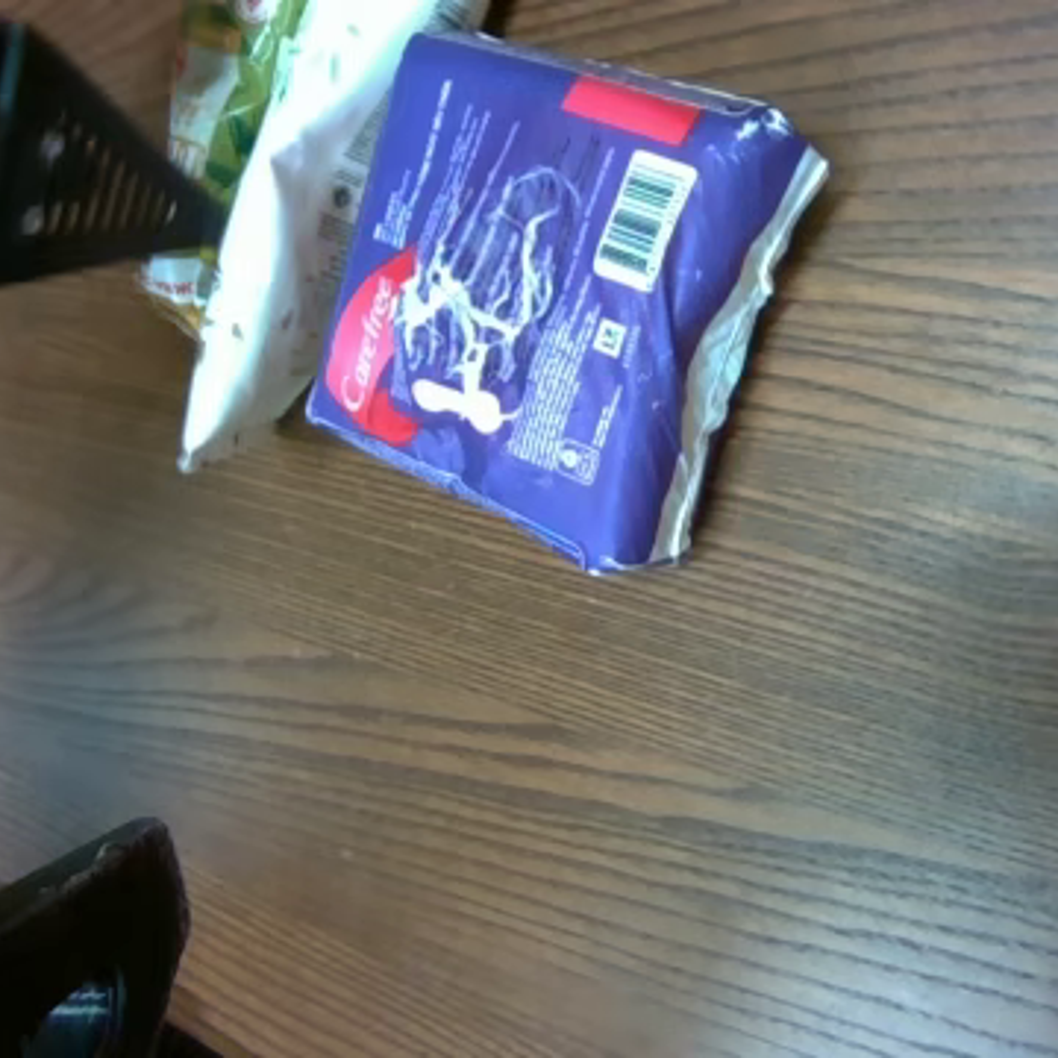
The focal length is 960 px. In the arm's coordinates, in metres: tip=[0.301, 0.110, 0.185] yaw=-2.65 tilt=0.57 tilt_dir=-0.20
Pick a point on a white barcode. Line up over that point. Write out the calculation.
White barcode: pixel (656, 186)
Where the gripper would land: (947, 597)
Gap right in the image ~ -0.066 m
Gap up in the image ~ 0.108 m
Image right, in the arm's axes = (cos(yaw), sin(yaw)) = (cos(-2.65), sin(-2.65)) = (-0.882, -0.472)
Image up, in the arm's axes = (-sin(yaw), cos(yaw)) = (0.472, -0.882)
Move = gap right * image right + gap up * image up = -0.066 * (-0.882, -0.472) + 0.108 * (0.472, -0.882) = (0.109, -0.064) m
New position = tip + move = (0.301, 0.110) + (0.109, -0.064) = (0.410, 0.046) m
Distance to move = sqrt(0.109**2 + (-0.064)**2) = 0.126 m
Lined up before moving (within 0.02 m)? 0.126 >= 0.02, so no
